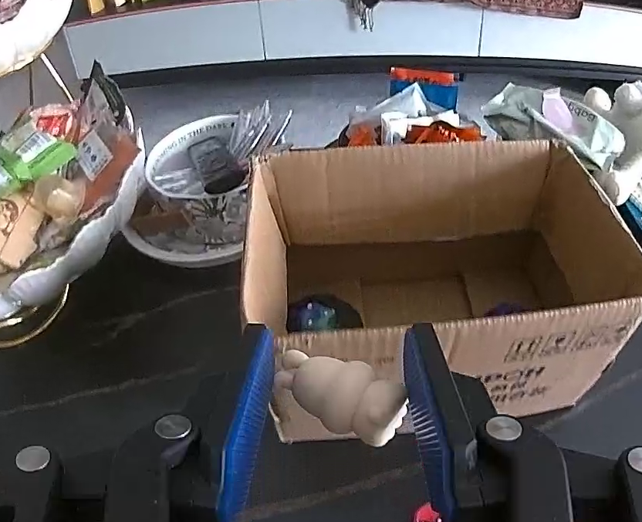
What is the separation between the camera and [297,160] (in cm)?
32.2

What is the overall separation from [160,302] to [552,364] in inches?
13.50

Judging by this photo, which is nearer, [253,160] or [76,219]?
[253,160]

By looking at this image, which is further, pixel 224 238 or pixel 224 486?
pixel 224 238

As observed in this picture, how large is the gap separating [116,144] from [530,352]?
1.207 ft

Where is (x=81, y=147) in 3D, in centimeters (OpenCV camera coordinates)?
(-22.9, -10.3, 40.3)

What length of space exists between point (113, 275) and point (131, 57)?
45.20 inches

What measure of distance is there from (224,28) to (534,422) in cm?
130.5

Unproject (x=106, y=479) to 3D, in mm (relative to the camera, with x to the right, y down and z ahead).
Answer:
(-38, 39, 72)

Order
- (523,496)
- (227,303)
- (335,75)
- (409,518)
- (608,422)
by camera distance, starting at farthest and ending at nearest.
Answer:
(335,75) → (227,303) → (608,422) → (409,518) → (523,496)

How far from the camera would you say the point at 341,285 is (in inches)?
15.31

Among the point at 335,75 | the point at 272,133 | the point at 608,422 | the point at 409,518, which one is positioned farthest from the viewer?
the point at 335,75

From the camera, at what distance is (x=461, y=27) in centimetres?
122.1

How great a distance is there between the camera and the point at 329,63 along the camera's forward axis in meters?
1.340

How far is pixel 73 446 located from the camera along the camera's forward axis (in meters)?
0.337

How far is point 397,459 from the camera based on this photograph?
0.326 metres

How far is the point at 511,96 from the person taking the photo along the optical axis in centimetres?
48.0

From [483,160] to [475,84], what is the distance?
134.9cm

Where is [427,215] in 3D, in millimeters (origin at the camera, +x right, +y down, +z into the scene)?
(79, -33, 344)

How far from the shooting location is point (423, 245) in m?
0.362

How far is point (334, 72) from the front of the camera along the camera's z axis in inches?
53.63

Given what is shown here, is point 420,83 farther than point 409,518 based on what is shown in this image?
Yes

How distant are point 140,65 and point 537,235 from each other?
1.384m
